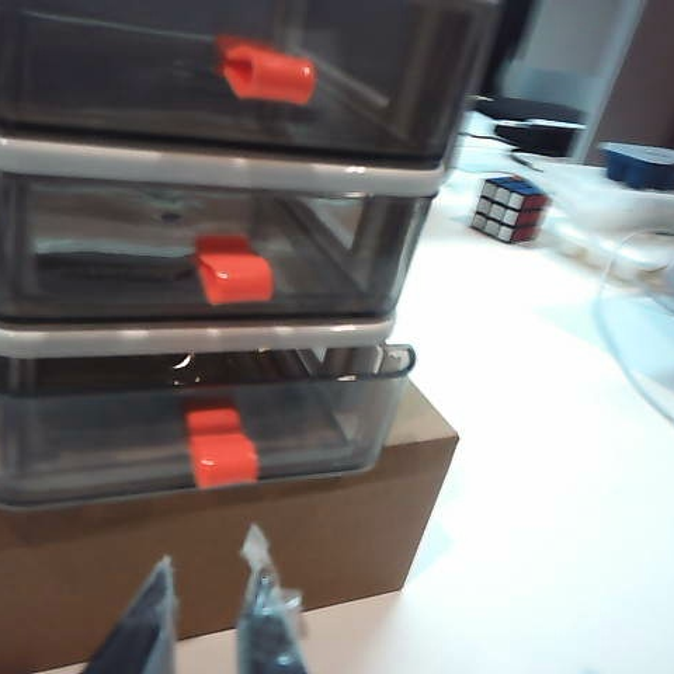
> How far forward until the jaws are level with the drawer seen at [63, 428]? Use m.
Approx. 0.088 metres
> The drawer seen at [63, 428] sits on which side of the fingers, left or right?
Left
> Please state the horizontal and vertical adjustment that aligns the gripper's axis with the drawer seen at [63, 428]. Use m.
0.054 metres to the left, 0.036 metres down
